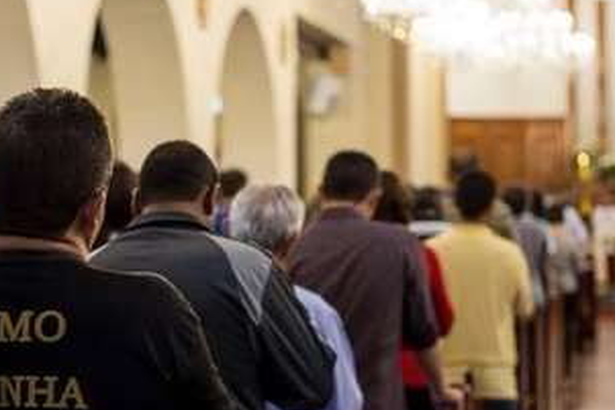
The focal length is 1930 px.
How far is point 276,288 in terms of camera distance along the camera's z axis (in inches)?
179

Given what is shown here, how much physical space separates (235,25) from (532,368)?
579 cm

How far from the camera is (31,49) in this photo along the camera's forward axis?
10934 millimetres

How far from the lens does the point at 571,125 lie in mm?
31061

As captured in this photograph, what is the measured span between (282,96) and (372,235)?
11631 millimetres

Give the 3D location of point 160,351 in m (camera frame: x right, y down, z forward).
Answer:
(-0.24, 0.24, 3.13)

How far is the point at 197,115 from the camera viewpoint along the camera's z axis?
1506 centimetres

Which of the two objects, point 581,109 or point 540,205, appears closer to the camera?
point 540,205

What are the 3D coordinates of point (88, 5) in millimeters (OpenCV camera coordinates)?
(-1359, -1244, 12020)

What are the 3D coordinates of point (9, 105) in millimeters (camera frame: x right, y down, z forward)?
(-493, -165, 3191)

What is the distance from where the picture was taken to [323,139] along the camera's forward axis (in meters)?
22.3

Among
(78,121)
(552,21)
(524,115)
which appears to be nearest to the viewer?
(78,121)

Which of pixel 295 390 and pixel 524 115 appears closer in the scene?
pixel 295 390

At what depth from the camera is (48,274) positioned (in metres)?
3.14

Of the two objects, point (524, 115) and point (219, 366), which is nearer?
point (219, 366)

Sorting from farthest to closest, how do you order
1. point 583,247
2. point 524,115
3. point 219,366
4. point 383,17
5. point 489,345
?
point 524,115 > point 583,247 > point 383,17 > point 489,345 > point 219,366

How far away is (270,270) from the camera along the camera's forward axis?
4568 millimetres

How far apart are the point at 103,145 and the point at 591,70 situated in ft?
93.4

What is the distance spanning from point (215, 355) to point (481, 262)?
14.3 ft

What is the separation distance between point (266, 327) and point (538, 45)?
20239 millimetres

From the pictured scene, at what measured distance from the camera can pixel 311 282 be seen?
23.1ft

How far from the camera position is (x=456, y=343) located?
28.7ft

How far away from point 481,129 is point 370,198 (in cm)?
2398
